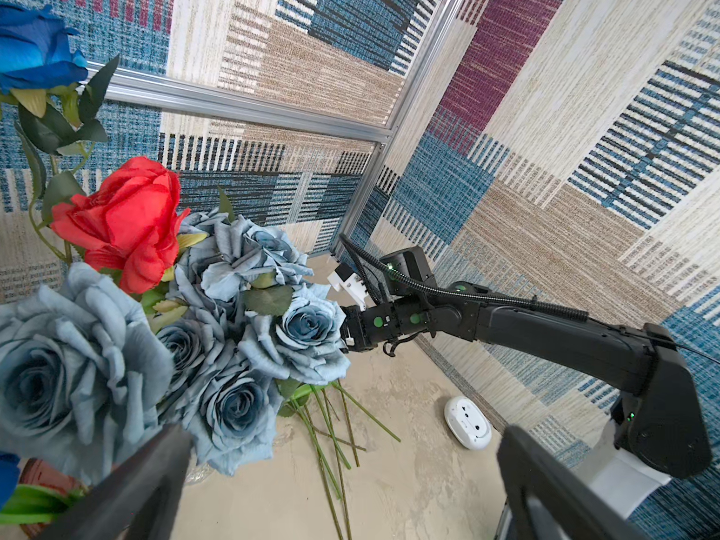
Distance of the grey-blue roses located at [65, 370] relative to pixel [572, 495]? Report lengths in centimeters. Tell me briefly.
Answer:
approx 18.8 cm
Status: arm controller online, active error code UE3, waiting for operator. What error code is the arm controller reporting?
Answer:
The arm controller is reporting error code UE3.
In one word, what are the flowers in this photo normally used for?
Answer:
Decoration
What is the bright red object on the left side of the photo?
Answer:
A red artificial-looking flower
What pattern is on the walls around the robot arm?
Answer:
The walls have a patchwork of woven-looking blocks and stripes in blue, beige, white and dark red.
